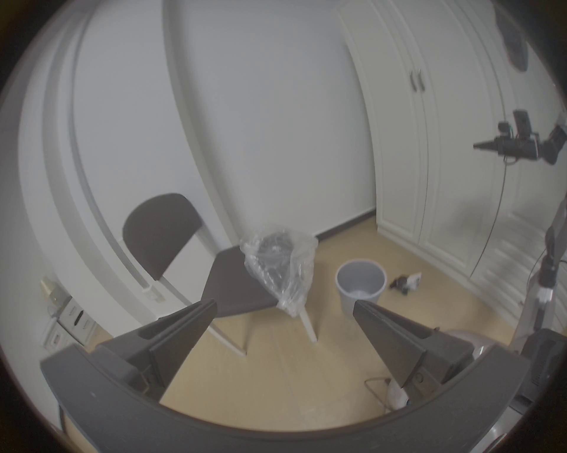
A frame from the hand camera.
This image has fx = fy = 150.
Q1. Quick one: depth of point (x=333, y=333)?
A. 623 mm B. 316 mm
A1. A. 623 mm

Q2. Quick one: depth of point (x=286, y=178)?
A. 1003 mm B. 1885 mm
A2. A. 1003 mm

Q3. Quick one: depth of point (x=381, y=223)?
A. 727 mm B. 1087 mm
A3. B. 1087 mm

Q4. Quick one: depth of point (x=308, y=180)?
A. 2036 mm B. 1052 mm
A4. B. 1052 mm

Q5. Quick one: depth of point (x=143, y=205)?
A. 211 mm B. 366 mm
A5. B. 366 mm

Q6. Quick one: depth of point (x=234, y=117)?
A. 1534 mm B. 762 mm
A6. B. 762 mm

